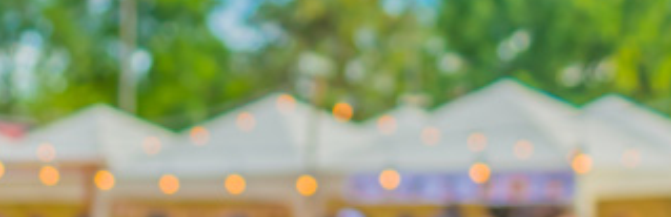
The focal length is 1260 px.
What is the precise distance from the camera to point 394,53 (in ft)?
142

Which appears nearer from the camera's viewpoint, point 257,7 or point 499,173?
point 499,173

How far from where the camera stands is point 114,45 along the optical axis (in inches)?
1595

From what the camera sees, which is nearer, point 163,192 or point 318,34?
point 163,192

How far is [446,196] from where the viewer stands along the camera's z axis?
12.0 m

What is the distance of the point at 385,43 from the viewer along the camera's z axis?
43.6 meters

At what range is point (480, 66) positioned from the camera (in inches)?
1311

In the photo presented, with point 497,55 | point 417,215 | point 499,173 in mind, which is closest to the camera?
point 499,173

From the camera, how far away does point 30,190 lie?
1307 centimetres

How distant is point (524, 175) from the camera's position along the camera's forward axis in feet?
37.2

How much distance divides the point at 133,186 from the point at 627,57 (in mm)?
23444

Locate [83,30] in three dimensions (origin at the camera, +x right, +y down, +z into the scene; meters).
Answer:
(-7.86, -2.42, 39.32)

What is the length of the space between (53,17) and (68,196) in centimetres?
2524

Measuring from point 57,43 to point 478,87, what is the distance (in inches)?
537

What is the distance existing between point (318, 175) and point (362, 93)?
2993cm

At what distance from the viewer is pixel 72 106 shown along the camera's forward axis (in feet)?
127

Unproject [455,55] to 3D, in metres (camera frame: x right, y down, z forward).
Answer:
(3.26, -1.42, 34.21)

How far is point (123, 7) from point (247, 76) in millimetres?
6096

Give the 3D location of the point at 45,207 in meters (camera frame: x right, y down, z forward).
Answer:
(-3.30, 1.12, 14.25)

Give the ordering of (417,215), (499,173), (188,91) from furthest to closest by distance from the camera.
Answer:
(188,91), (417,215), (499,173)

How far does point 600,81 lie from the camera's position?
33861mm

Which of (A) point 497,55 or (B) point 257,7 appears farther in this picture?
(B) point 257,7

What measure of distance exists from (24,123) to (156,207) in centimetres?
1433
